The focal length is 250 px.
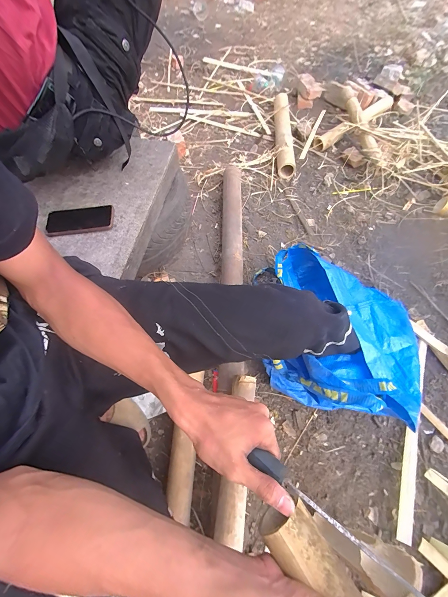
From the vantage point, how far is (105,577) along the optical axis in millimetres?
226

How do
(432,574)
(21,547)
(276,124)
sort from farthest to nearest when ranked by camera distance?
(276,124)
(432,574)
(21,547)

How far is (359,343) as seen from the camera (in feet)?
2.030

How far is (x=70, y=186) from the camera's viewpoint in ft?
2.214

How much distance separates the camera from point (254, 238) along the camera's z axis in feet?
3.139

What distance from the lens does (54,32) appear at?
45.1 cm

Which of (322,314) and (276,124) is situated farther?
(276,124)

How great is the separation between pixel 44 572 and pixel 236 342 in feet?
0.952

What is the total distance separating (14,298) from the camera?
323 millimetres

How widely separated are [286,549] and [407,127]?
148.8 cm

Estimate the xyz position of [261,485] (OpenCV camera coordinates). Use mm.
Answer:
(37, 183, 246)

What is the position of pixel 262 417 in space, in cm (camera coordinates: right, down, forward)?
(4.3, 13.5, 28.6)

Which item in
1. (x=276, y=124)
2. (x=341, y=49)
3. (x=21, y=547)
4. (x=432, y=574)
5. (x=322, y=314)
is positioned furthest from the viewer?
(x=341, y=49)

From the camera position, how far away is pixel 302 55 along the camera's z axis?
1.457 meters

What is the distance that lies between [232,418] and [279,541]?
0.123 meters

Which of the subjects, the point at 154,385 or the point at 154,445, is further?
the point at 154,445

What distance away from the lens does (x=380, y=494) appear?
0.627m

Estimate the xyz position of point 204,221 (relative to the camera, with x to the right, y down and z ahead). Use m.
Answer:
(-0.076, -0.303, 0.988)

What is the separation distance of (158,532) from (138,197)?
26.30 inches

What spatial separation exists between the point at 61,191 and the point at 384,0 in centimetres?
246.1

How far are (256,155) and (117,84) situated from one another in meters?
0.669

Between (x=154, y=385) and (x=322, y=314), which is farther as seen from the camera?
(x=322, y=314)

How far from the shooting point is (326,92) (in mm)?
1271
